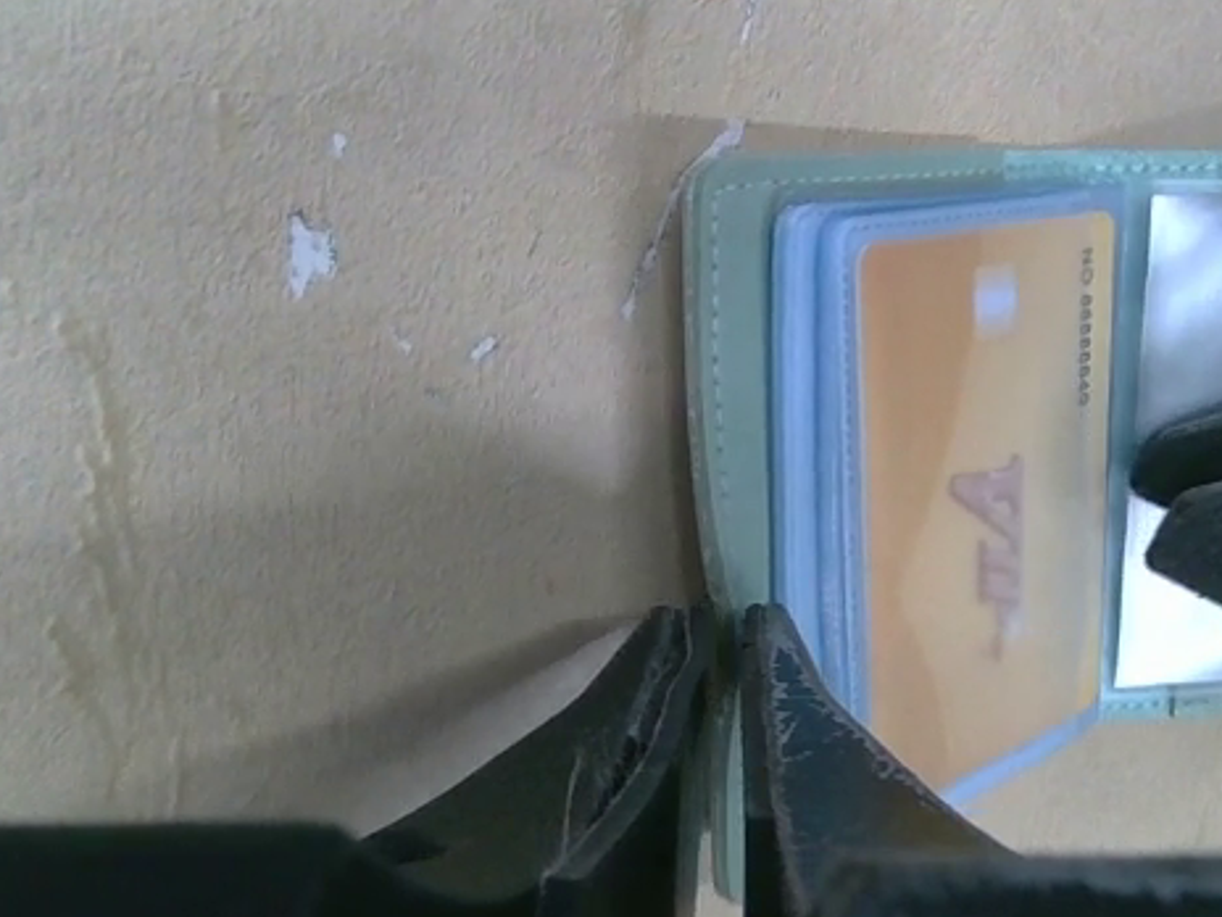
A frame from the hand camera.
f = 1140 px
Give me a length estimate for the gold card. 8.6 centimeters.
